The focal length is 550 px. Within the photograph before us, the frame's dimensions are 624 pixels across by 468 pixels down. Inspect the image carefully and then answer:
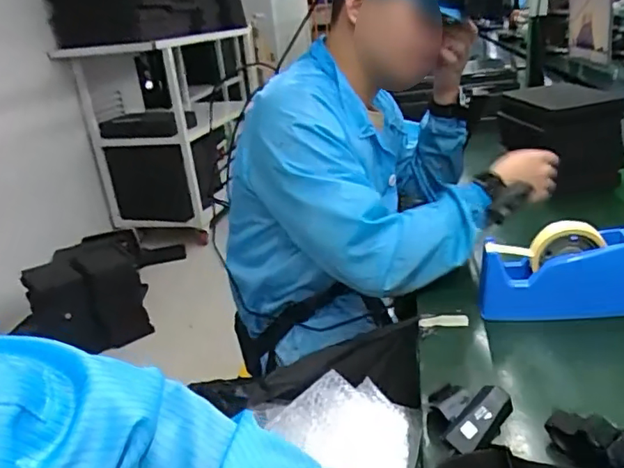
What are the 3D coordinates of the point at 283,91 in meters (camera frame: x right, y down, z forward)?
(-0.040, -0.206, 0.799)

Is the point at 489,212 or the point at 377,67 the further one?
the point at 377,67

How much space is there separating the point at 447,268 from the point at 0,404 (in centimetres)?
59.1

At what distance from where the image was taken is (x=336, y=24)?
36.19 inches

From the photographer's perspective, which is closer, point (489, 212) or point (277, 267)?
point (489, 212)

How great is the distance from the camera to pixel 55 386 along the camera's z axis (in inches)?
13.14

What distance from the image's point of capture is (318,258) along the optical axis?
32.25 inches

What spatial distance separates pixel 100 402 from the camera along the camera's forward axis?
1.062 ft

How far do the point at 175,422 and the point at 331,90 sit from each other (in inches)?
23.05

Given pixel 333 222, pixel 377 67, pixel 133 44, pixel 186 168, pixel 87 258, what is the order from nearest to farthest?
pixel 333 222, pixel 377 67, pixel 87 258, pixel 133 44, pixel 186 168

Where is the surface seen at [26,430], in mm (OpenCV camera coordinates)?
(-150, 104, 300)

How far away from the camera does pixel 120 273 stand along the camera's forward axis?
223.2cm

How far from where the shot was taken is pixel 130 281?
2220mm

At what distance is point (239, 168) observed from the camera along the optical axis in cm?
93.9

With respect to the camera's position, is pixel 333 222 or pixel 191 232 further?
pixel 191 232

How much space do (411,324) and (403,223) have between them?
0.457 feet

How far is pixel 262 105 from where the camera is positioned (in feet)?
2.707

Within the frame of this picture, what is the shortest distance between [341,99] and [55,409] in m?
0.623

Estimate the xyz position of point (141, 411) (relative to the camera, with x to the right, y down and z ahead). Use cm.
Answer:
(-10.0, 10.4, 32.9)

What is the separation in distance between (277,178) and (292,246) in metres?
0.114

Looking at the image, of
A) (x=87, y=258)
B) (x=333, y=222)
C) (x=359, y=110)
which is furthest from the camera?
(x=87, y=258)

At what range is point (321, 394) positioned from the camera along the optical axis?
703 millimetres

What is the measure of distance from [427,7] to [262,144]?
0.983 ft
